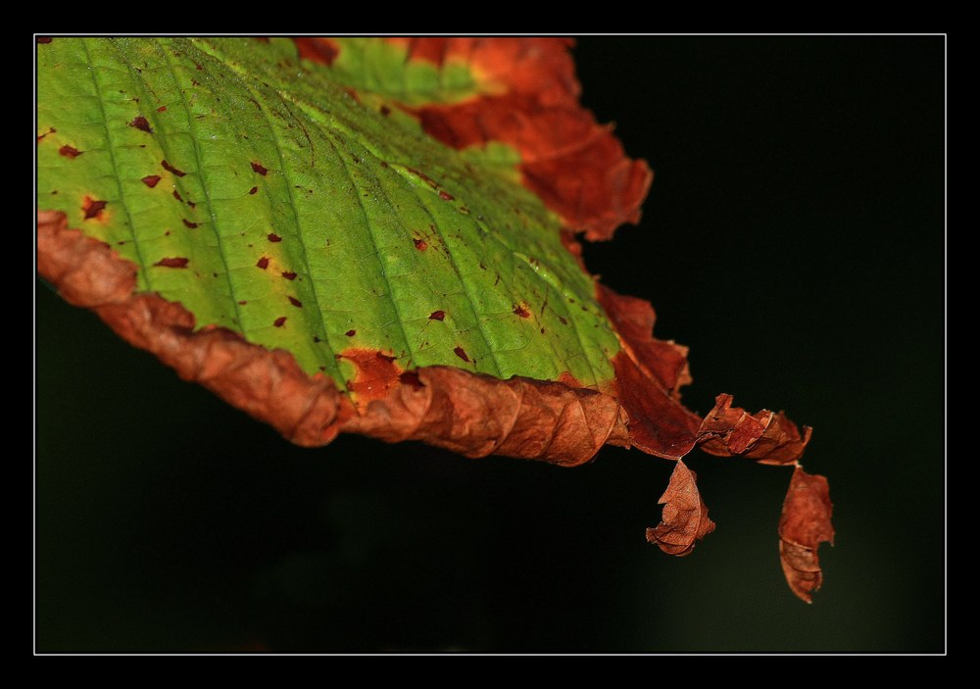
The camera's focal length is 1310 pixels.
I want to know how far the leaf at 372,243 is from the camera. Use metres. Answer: Roughly 0.186 metres
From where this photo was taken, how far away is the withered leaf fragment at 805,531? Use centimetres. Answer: Roughly 19.4 centimetres
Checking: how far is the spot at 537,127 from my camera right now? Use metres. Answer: Roughly 0.254 metres
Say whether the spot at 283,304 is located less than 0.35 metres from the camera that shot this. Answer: Yes
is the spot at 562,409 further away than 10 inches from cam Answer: No
